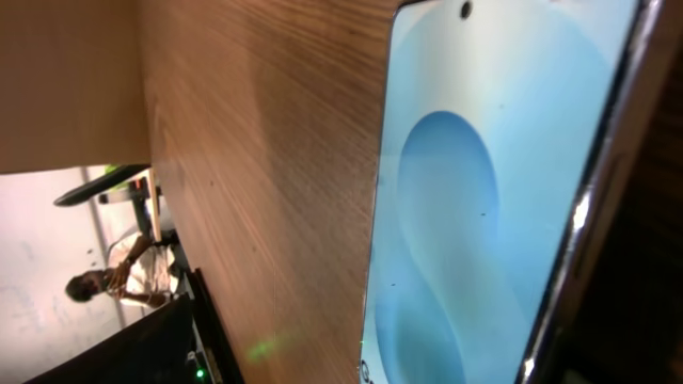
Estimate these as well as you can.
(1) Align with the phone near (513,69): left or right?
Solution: right
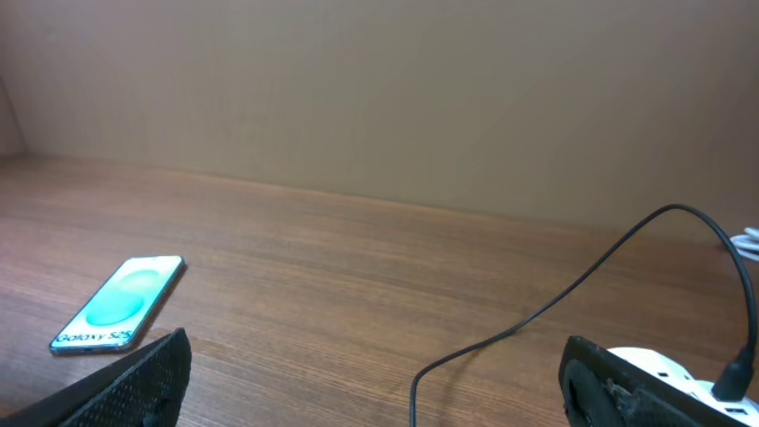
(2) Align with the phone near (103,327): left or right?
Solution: left
